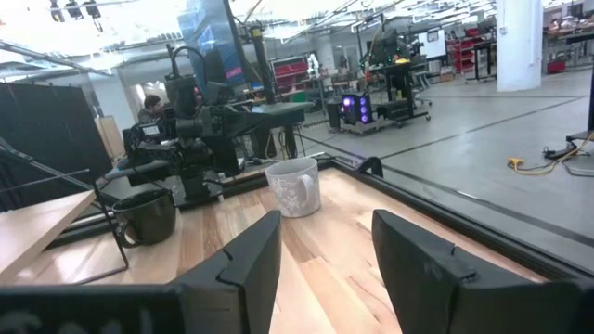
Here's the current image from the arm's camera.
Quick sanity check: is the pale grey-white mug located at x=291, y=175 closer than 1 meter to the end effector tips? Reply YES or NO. YES.
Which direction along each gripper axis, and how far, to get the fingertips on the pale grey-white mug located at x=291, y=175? Left by 2.2 cm / down by 14.7 cm / forward by 40.7 cm.
